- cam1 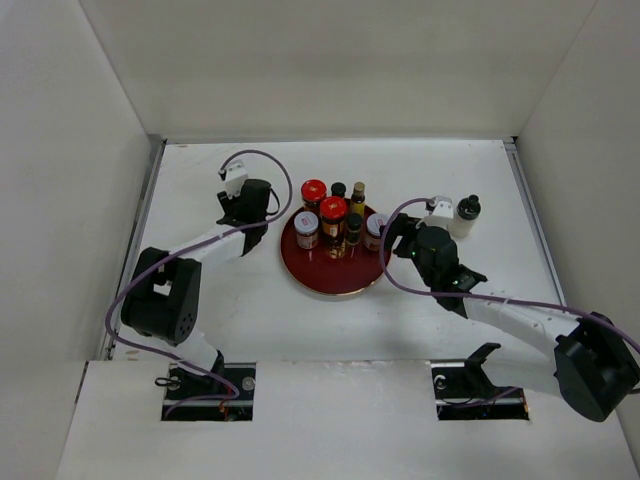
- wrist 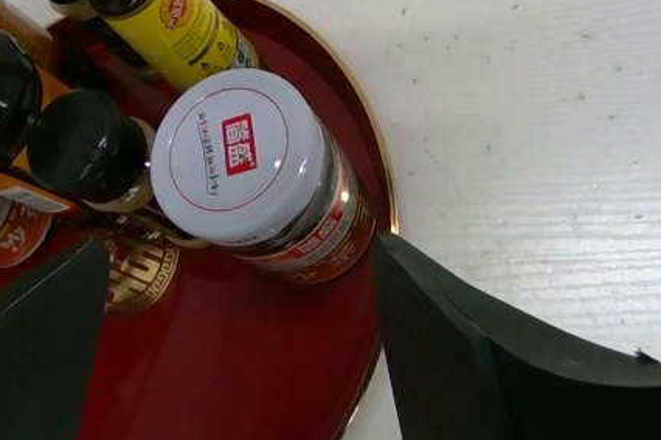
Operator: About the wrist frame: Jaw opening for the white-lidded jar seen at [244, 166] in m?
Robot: 0.058
